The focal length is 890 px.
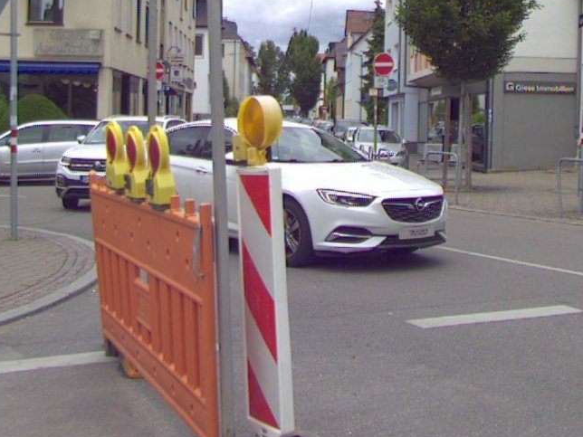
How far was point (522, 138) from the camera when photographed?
27.3 m

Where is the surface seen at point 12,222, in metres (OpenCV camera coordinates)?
(-3.70, 0.04, 11.72)

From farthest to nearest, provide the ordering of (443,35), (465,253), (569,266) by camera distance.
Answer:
(443,35) > (465,253) > (569,266)

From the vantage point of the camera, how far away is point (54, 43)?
28.4 m

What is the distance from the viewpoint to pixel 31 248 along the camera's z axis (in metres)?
9.50

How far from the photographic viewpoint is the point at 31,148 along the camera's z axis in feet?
71.4

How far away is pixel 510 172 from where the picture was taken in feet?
75.1

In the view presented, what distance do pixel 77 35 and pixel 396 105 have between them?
69.7 feet

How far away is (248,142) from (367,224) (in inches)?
197

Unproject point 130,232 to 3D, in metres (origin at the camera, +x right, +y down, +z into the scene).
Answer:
(-0.83, 0.06, 4.56)

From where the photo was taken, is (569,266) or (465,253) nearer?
(569,266)

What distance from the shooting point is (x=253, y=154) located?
364 centimetres

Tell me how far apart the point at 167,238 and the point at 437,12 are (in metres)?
15.2

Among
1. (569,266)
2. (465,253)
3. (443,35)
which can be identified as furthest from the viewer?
(443,35)

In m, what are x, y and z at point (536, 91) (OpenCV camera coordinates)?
(7.42, -3.72, 27.14)

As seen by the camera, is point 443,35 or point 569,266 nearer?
point 569,266

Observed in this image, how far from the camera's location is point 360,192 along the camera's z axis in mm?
8611

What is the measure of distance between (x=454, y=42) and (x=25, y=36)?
52.3 feet

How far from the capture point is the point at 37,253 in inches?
371

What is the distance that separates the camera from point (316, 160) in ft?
30.6

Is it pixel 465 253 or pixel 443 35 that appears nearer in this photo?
pixel 465 253

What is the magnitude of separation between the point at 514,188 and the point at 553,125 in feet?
33.3

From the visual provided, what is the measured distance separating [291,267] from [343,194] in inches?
33.2
